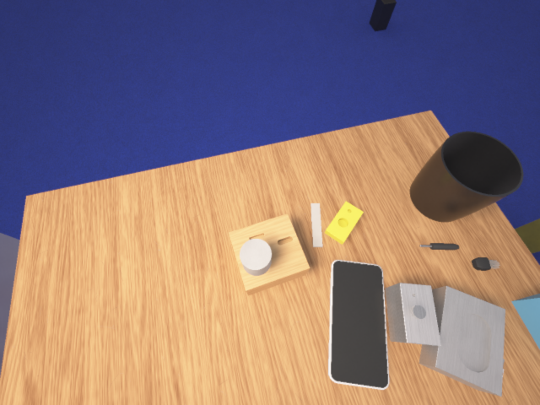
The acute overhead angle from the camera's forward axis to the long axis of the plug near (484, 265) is 88 degrees.
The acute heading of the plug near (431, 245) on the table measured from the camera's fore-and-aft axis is 89 degrees.
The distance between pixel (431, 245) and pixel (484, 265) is 7.3 cm.
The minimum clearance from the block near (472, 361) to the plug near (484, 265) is 5.5 cm.
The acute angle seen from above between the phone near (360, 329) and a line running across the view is 83 degrees.
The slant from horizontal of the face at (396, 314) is 90 degrees.
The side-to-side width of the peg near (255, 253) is 3.9 cm.
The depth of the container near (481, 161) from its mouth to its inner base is 10.3 cm.
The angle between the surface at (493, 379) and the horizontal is 0 degrees.
